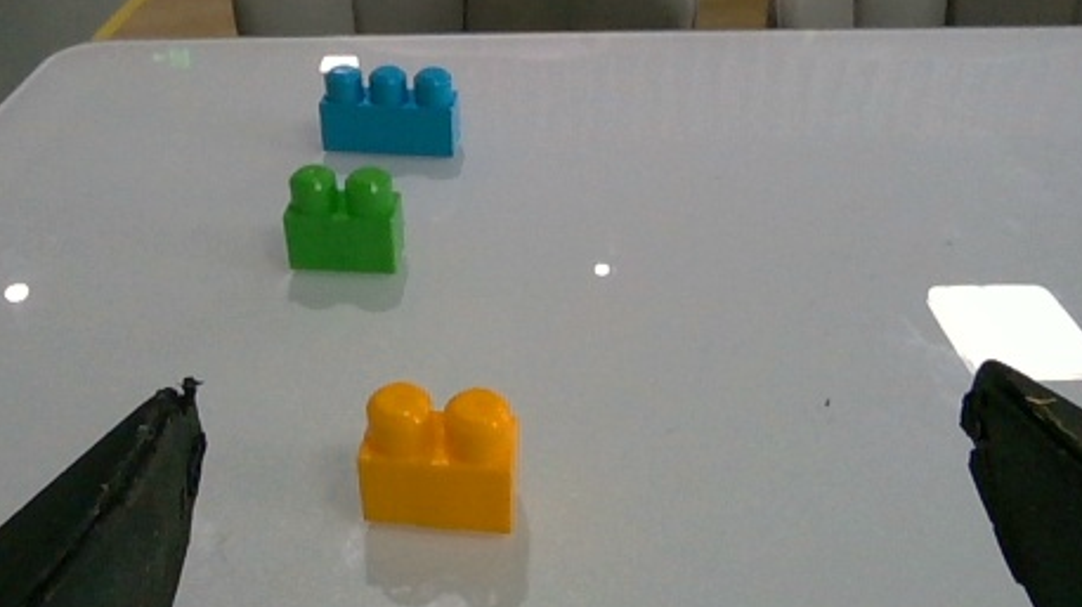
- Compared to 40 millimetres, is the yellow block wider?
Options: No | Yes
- Yes
